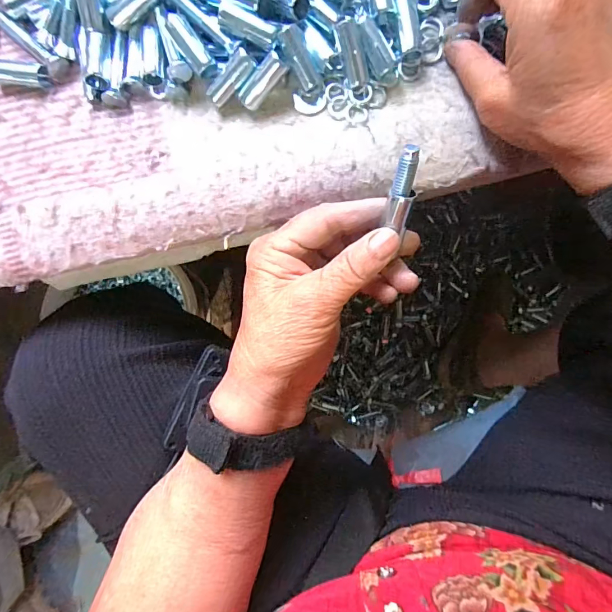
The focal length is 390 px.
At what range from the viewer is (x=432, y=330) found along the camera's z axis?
655 millimetres

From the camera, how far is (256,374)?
205mm

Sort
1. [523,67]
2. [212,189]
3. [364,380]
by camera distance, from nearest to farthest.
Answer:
[523,67]
[212,189]
[364,380]

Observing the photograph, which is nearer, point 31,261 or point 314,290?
point 314,290

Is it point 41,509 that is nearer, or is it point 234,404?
point 234,404

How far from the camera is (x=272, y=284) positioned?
0.659ft

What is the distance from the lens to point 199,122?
0.236m

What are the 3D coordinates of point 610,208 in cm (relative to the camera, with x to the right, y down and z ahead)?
(15.1, -4.9, 18.9)

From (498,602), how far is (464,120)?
0.280 m

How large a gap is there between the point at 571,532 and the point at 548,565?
3.99 inches

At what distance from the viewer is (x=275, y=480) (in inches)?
9.46

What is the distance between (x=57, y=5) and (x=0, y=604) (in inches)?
32.13

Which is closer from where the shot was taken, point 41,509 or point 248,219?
point 248,219

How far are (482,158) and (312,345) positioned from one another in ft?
0.502

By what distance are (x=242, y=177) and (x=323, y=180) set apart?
0.048m

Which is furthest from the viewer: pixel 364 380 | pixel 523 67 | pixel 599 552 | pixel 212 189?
pixel 364 380

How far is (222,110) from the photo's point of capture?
0.771ft

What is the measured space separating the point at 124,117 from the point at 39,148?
53mm

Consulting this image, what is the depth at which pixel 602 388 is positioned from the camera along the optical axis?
364 mm

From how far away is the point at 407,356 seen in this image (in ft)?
2.083

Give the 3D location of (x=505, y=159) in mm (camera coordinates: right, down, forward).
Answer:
(122, -90, 232)

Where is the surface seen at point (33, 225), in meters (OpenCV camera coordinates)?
(-0.157, -0.047, 0.226)

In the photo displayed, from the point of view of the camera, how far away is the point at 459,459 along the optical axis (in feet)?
1.345
